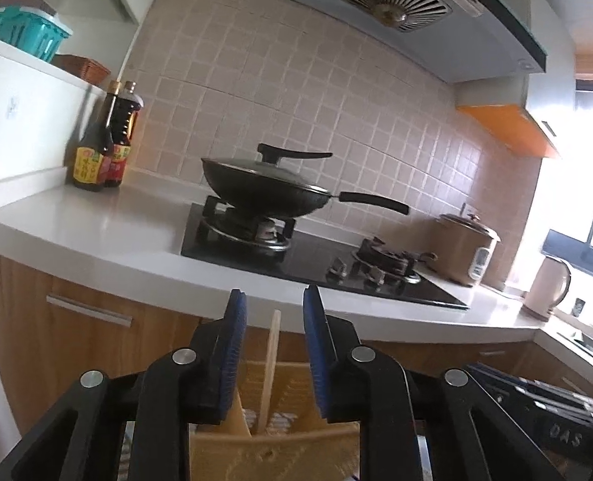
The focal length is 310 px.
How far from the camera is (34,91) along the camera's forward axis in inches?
13.48

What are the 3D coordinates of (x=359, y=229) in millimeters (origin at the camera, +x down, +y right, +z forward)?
(-42, 238, 1149)

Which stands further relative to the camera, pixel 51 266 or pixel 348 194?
pixel 348 194

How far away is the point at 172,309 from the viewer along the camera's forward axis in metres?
0.41

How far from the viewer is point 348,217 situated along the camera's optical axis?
3.680 feet

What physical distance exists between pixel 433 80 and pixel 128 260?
1.26m

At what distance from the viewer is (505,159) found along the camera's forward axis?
129.4cm

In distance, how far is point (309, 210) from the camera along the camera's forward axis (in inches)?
27.44

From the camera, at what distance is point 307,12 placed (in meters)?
0.85

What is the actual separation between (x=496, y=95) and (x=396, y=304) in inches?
36.85

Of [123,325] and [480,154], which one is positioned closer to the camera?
[123,325]

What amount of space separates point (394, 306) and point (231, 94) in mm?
773

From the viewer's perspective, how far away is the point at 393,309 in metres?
0.57

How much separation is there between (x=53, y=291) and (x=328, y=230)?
2.909 ft

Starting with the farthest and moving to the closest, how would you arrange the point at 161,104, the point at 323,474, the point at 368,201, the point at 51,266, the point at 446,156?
the point at 446,156, the point at 161,104, the point at 368,201, the point at 51,266, the point at 323,474

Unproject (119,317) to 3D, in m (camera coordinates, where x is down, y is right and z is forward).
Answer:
(0.118, -0.260, 0.390)

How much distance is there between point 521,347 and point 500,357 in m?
0.13

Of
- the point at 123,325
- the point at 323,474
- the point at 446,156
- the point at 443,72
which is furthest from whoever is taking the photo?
the point at 446,156

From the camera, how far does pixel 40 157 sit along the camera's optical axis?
448mm

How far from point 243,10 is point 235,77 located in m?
0.25

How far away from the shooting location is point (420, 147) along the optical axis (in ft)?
3.69

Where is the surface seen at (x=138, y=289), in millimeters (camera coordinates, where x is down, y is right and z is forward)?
(70, -217, 381)

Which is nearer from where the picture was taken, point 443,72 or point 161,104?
point 161,104
